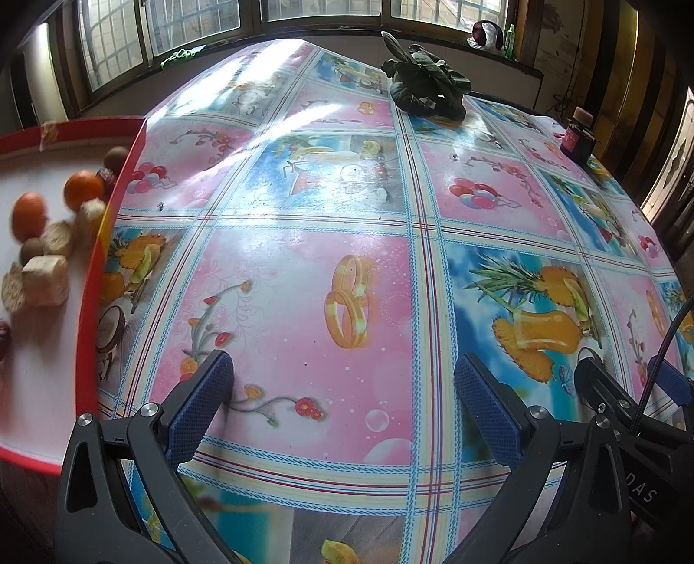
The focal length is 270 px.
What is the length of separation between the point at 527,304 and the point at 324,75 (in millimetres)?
397

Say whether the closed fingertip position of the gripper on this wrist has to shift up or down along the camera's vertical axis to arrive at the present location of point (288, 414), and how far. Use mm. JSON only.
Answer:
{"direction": "down", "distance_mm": 20}

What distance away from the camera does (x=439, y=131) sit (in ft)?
0.86

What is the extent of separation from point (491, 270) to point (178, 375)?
18.2 centimetres

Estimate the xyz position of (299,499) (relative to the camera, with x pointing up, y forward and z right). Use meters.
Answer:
(-0.085, 0.079, -0.018)

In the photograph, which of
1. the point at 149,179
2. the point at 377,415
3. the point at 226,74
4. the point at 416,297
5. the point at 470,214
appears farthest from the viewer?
the point at 226,74

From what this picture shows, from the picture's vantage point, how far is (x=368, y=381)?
0.11 m

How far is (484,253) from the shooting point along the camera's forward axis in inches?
5.97

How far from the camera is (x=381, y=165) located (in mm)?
204

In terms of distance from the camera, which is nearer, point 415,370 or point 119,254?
point 415,370

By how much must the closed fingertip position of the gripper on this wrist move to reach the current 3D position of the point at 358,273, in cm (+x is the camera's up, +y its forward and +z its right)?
(4.0, 1.1, 0.8)

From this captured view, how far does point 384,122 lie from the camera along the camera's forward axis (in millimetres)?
267

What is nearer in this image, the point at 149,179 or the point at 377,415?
the point at 377,415

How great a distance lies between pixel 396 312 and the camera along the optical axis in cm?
12.9

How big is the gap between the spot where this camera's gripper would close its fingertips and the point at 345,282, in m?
0.04

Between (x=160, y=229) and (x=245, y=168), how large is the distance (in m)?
0.09

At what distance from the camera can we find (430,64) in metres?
0.26

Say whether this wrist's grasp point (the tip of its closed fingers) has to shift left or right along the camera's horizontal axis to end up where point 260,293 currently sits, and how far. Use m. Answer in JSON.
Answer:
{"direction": "left", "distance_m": 0.044}

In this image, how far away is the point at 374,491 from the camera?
81 millimetres

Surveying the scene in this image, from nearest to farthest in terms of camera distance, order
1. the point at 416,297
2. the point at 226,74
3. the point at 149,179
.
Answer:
1. the point at 416,297
2. the point at 149,179
3. the point at 226,74

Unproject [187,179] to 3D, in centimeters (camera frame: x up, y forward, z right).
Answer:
(9.6, 20.4, -14.5)

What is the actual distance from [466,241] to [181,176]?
0.810 feet

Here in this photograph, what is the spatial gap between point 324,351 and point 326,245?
0.209 feet

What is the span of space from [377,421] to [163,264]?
0.16m

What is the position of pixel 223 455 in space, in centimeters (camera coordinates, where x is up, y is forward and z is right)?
(-7.3, 8.8, -5.1)

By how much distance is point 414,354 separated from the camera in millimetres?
116

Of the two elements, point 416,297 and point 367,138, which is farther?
point 367,138
